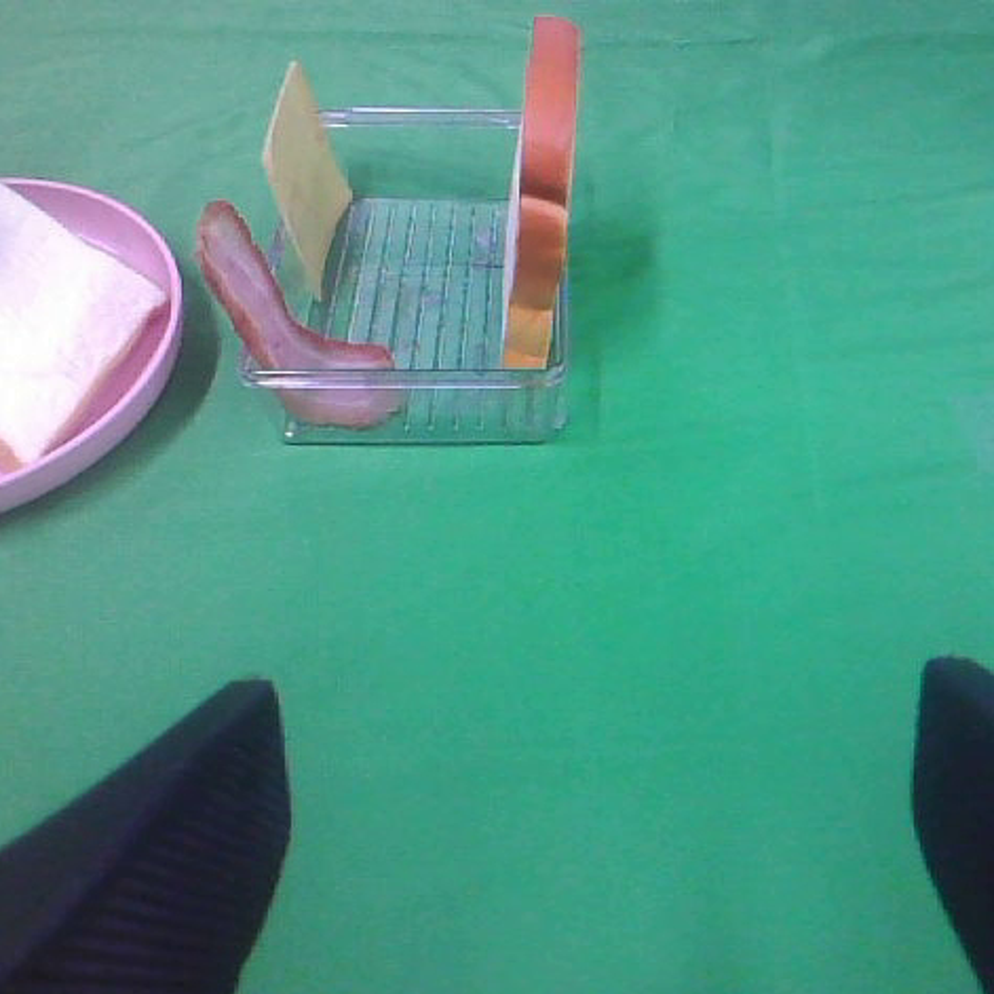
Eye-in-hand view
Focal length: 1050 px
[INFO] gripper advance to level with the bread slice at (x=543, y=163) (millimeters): 313
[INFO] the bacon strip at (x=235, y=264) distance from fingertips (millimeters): 352
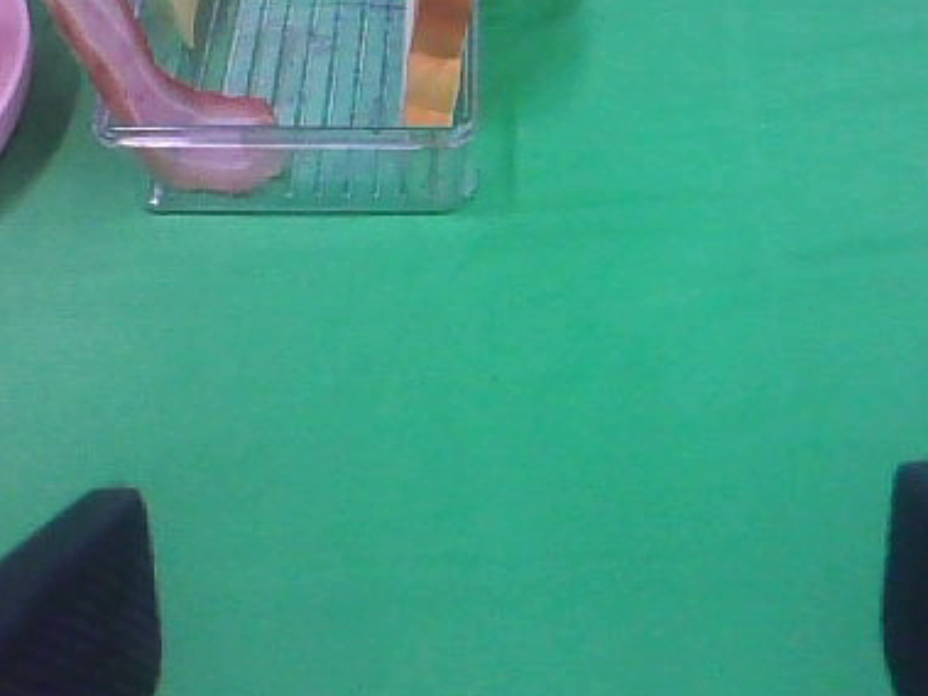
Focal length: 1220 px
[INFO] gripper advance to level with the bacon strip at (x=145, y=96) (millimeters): 335
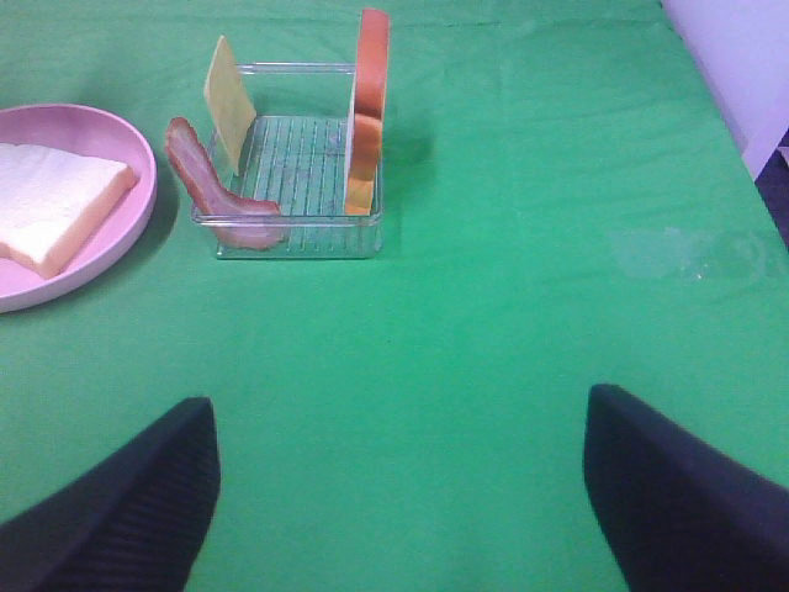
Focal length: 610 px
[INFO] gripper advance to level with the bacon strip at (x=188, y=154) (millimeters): 325
